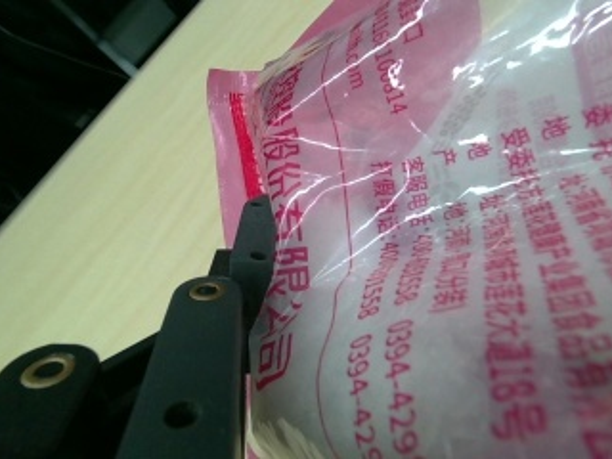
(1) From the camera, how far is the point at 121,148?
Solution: 393 mm
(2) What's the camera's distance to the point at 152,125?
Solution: 382 mm
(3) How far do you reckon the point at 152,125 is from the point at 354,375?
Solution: 368 mm
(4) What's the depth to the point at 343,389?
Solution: 69 mm
